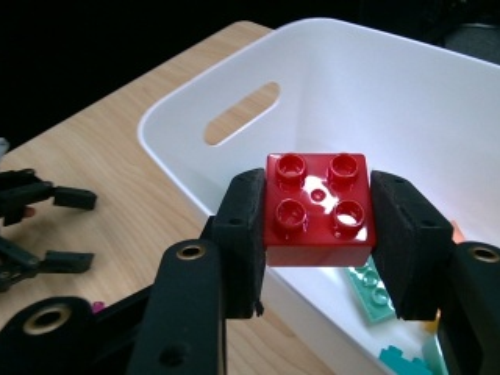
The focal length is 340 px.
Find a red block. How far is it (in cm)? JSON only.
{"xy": [319, 230], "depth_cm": 9.6}
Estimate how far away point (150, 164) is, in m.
0.41
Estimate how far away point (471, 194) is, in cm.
26.8
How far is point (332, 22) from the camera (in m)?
0.27
